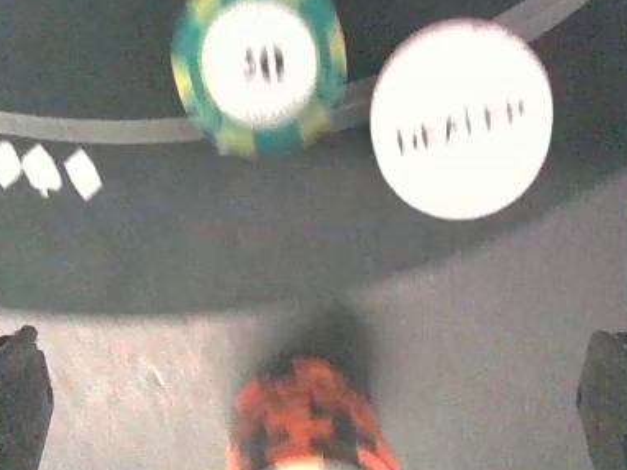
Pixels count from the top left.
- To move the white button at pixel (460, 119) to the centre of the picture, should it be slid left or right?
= left
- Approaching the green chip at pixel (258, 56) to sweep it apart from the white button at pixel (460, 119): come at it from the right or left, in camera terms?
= right
